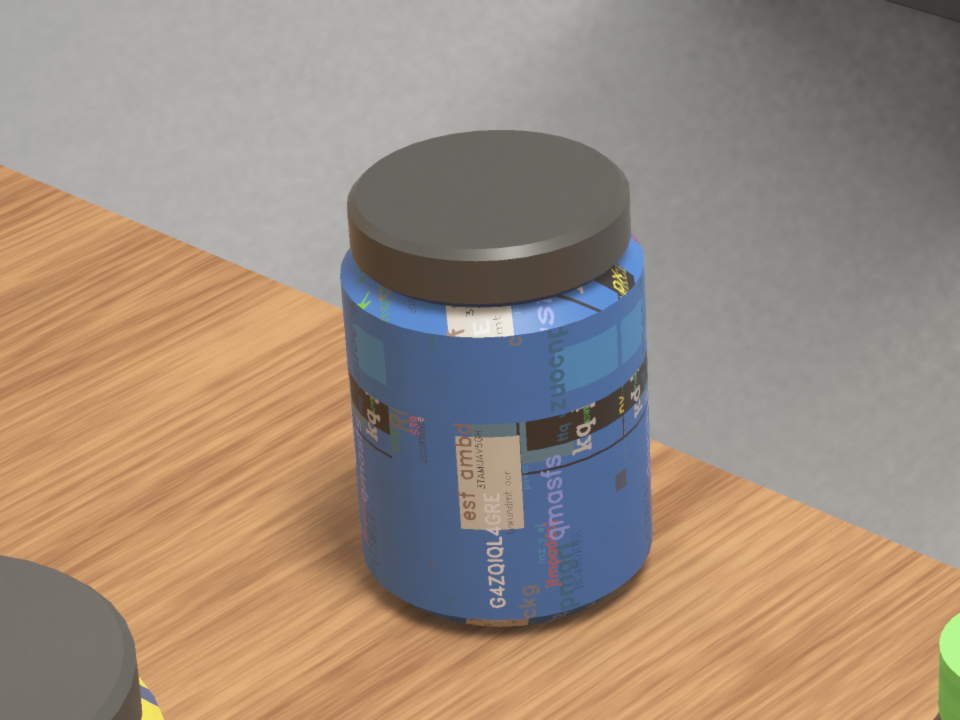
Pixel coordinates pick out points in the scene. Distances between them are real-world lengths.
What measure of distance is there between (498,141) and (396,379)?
0.068 meters

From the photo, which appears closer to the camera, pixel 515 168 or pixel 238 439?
pixel 515 168

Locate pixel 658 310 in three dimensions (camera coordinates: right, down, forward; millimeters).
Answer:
(134, -37, 2444)

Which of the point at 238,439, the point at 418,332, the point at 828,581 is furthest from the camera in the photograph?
the point at 238,439

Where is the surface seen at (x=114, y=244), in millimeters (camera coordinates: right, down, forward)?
(-109, -34, 972)

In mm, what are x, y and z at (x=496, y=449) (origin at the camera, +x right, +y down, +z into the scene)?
(4, 21, 753)

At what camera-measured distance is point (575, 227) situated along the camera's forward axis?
0.740 metres

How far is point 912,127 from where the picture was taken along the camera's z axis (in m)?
2.696

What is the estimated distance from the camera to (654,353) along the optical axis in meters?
2.387

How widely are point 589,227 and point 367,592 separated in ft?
0.388

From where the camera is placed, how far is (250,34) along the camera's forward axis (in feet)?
9.625

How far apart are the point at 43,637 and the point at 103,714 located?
0.088 feet

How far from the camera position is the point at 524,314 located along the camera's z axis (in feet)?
2.429

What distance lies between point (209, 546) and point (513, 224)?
0.135 meters

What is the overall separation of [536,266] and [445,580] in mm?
86

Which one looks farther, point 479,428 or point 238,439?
point 238,439

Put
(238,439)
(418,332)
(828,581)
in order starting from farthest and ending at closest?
(238,439)
(828,581)
(418,332)

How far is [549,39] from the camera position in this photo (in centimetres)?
289.0

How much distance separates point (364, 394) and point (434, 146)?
0.063 m

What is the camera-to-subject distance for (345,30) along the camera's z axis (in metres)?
2.931

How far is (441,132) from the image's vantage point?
2734mm

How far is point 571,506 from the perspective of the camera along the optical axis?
0.765 m
